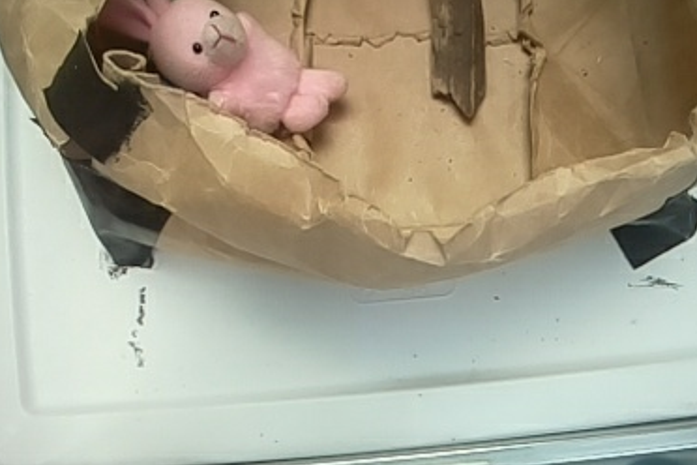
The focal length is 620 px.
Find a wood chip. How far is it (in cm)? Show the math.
Pixel: (458, 34)
Endpoints: (430, 39), (485, 38)
Size in the image = √((485 − 430)² + (39 − 38)²) = 55 px
True size ≈ 2.5 cm
Distance = focal length × true size / size in the image = 620 × 2.5 / 55 = 28.2 cm
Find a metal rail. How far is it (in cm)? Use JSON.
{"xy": [566, 460], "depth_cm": 27.7}
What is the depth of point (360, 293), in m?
0.284
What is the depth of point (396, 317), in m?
0.283
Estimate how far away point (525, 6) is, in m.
0.281
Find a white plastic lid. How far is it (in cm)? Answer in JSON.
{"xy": [381, 362], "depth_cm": 28.2}
